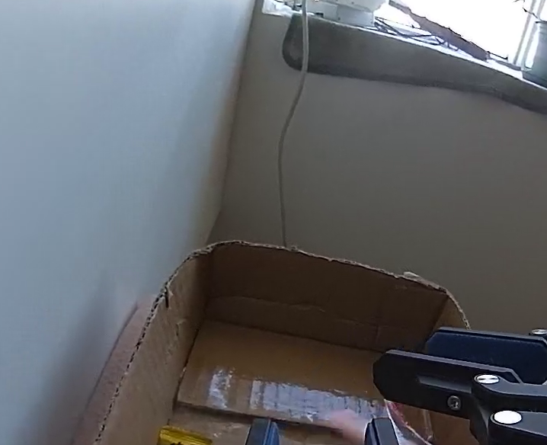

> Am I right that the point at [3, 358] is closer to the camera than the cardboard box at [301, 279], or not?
Yes.
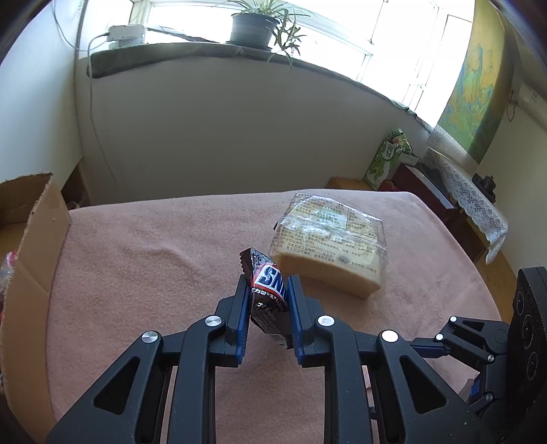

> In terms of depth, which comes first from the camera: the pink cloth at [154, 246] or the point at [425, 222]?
pink cloth at [154, 246]
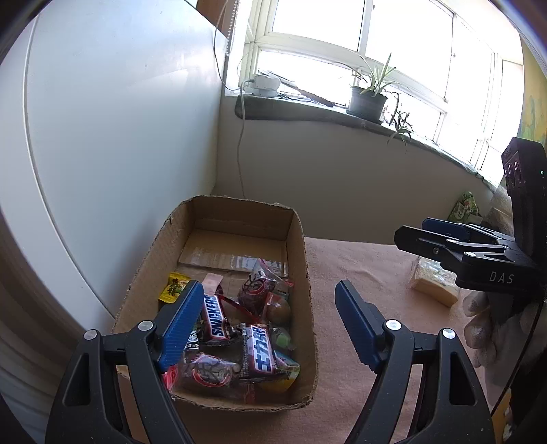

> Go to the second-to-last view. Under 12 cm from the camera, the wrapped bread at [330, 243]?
No.
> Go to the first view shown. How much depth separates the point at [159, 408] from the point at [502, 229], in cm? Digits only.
47.3
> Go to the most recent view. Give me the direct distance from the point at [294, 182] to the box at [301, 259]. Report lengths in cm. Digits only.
51.1
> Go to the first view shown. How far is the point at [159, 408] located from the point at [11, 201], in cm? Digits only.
12.8
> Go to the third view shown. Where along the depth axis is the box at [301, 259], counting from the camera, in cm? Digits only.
24.0
